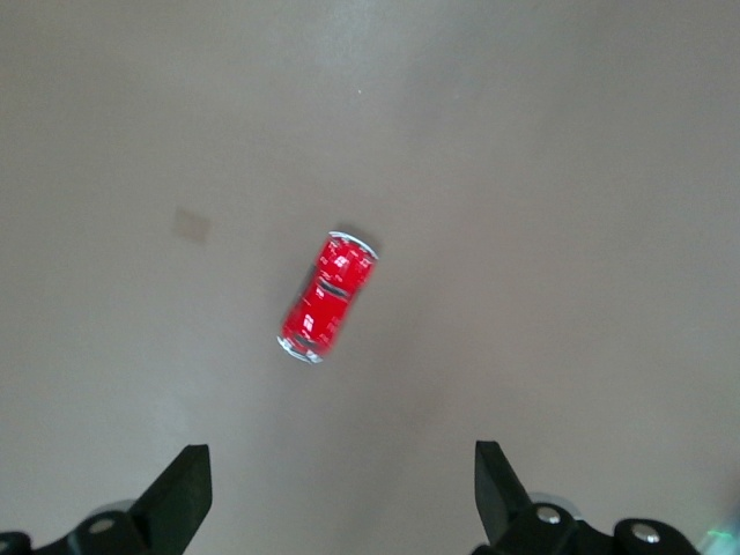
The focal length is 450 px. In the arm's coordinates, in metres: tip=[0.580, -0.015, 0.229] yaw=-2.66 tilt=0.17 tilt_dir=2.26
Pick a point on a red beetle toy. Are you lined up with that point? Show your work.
Red beetle toy: pixel (345, 260)
Where the gripper would land: (351, 290)
Offset right in the image ≈ -0.004 m
Offset up in the image ≈ 0.026 m
Image right, in the arm's axes = (cos(yaw), sin(yaw)) = (cos(-2.66), sin(-2.66)) = (-0.886, -0.463)
Image up, in the arm's axes = (-sin(yaw), cos(yaw)) = (0.463, -0.886)
Move = offset right × image right + offset up × image up = -0.004 × (-0.886, -0.463) + 0.026 × (0.463, -0.886) = (0.016, -0.021) m
Goal = tip + move = (0.580, -0.015) + (0.016, -0.021) = (0.596, -0.036) m
Distance to move = √(0.016² + (-0.021)²) = 0.026 m
Lined up (within 0.02 m)? 0.026 ≥ 0.02, so no
